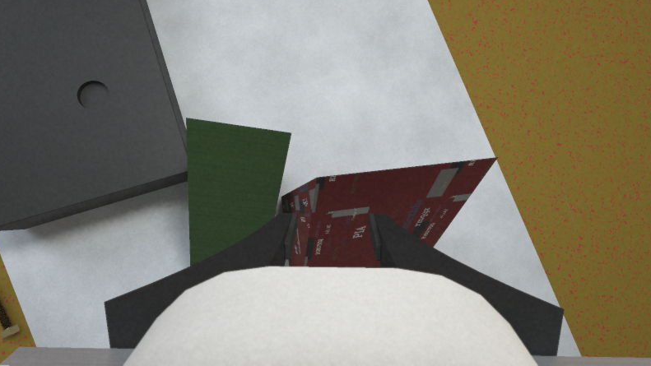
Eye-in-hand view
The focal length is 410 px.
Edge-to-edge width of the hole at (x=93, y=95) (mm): 18
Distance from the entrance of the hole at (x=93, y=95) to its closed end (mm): 5
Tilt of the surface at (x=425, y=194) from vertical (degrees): 30
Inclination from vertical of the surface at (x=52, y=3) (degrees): 90
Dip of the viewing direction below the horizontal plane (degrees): 79
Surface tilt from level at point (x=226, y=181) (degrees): 52
